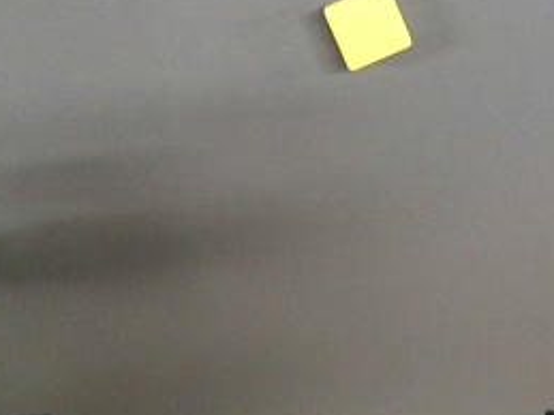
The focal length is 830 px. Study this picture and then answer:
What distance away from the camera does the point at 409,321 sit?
69.5cm

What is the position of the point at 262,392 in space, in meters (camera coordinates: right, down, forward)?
(-0.011, 0.156, 0.728)

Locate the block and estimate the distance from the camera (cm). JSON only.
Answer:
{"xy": [366, 28], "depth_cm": 59.4}

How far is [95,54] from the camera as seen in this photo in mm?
654

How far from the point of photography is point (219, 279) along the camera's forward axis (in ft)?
2.298

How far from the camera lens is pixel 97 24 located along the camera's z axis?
647 mm

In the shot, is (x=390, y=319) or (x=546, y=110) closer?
(x=546, y=110)

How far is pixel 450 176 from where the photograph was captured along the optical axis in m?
0.654

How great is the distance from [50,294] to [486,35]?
0.416 metres

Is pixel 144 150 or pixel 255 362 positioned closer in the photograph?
pixel 144 150

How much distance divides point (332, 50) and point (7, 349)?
376 millimetres

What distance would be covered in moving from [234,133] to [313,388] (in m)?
0.229

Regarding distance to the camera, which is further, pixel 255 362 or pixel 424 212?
pixel 255 362

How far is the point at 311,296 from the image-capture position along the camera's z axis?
0.697m

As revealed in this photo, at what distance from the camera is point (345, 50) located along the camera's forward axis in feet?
1.967

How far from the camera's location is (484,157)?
647 millimetres

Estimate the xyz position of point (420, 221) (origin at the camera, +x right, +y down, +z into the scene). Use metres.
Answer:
(0.117, 0.011, 0.668)

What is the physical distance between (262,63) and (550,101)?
0.749 feet
